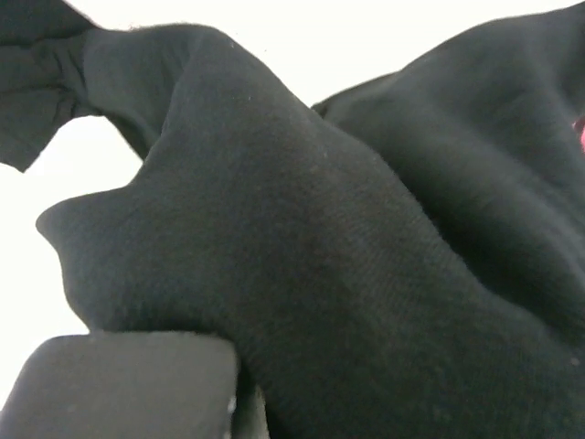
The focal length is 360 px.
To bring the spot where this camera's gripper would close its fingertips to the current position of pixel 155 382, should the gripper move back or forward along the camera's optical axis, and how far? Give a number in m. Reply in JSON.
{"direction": "back", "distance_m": 0.118}

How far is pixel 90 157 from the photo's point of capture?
337 millimetres

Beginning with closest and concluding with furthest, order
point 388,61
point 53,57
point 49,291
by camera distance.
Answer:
point 53,57 < point 49,291 < point 388,61

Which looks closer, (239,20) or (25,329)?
(239,20)

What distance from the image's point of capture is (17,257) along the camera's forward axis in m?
0.346

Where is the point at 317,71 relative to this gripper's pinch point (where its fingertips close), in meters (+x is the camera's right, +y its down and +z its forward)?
(0.024, -0.183, 0.246)

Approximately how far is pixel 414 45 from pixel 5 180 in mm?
455

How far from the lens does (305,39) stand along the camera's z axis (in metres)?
0.376

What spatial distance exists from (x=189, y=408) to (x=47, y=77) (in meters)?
0.357

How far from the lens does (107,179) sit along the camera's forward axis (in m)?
0.353

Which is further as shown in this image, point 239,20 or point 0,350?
point 0,350

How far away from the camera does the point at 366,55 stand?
0.411 metres

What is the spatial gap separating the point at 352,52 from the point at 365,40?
0.066 ft

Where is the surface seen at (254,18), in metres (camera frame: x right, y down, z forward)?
(-0.042, -0.198, 0.348)

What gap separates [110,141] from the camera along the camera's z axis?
34.0 centimetres

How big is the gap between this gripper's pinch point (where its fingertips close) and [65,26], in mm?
293

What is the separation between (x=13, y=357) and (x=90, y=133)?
0.262m

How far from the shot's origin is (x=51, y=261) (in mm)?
364

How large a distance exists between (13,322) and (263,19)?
402 millimetres

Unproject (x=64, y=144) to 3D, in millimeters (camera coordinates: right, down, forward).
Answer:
(-213, -70, 323)

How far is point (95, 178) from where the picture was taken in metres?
0.347

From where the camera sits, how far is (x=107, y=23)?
0.988 ft

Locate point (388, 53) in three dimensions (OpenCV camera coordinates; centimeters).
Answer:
(10.8, -19.8, 42.2)

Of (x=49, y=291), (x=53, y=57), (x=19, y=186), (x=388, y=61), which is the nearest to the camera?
(x=53, y=57)

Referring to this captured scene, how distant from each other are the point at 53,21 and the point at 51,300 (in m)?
0.271

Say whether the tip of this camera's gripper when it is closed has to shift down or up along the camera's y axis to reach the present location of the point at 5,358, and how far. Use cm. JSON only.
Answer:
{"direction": "down", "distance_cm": 12.9}
